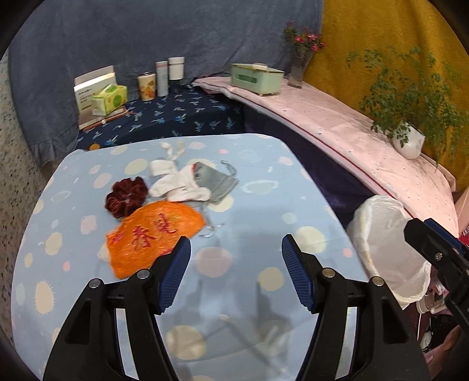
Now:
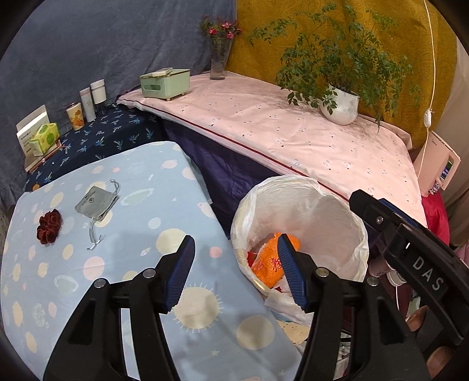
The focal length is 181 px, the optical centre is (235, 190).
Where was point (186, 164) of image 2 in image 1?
[300, 165]
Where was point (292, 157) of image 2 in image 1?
[386, 181]
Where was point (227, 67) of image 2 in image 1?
[303, 77]
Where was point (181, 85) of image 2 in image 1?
[275, 84]
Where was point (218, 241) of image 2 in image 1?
[347, 243]
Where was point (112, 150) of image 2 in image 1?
[191, 131]
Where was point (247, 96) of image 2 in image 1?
[332, 112]
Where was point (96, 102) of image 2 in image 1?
[171, 78]
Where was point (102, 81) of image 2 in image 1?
[182, 58]
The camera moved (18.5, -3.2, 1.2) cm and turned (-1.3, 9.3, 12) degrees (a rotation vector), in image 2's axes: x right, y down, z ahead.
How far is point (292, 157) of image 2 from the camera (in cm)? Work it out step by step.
In image 1: (386, 181)
Lens distortion: too large to triangulate
Depth by eye ≈ 37.9 cm
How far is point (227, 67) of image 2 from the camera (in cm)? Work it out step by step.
In image 1: (303, 77)
Lens distortion: too large to triangulate
Depth by eye ≈ 103.0 cm
